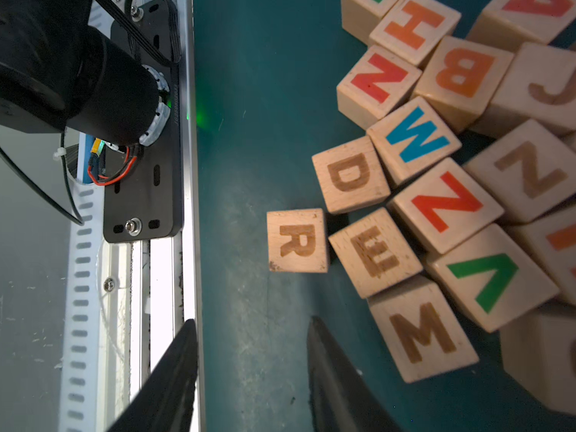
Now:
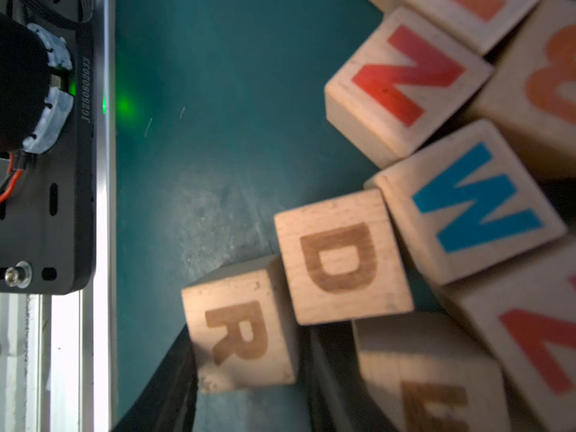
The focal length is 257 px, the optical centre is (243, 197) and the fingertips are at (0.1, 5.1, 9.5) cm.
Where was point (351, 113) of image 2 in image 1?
[351, 99]
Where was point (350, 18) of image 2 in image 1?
[349, 50]
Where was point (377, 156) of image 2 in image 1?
[366, 122]
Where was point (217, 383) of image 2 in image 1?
[280, 266]
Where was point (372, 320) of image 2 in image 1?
[365, 207]
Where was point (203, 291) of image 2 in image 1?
[281, 214]
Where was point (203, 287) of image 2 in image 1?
[281, 212]
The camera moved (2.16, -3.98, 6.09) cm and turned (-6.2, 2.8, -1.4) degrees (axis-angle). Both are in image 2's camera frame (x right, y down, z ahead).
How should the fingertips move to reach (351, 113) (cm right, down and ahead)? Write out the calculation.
Same point in image 1: (351, 99)
Lens distortion: small, but non-square pixels can throw off triangulation
Estimated depth ≈ 7.7 cm
Right of the camera ≈ 3.2 cm
Down from the camera ≈ -2.3 cm
Offset = (right, down, depth) - fingertips = (3.2, -2.3, 7.7) - (0.1, 5.1, 9.5) = (3.1, -7.4, -1.8) cm
Between the fingers? no
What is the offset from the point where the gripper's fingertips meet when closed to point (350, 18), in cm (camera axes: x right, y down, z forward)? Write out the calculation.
Same point in image 1: (349, 50)
Lens distortion: small
With the camera's turn undone = (349, 50) rotated by (6.2, -2.8, 1.4) degrees = (346, 17)
Shift in x = 346 - 350 = -4 px, too small to triangulate
Estimated depth ≈ 10.3 cm
Right of the camera ≈ 4.3 cm
Down from the camera ≈ -6.7 cm
Offset = (right, down, depth) - fingertips = (4.3, -6.7, 10.3) - (0.1, 5.1, 9.5) = (4.2, -11.8, 0.8) cm
Between the fingers? no
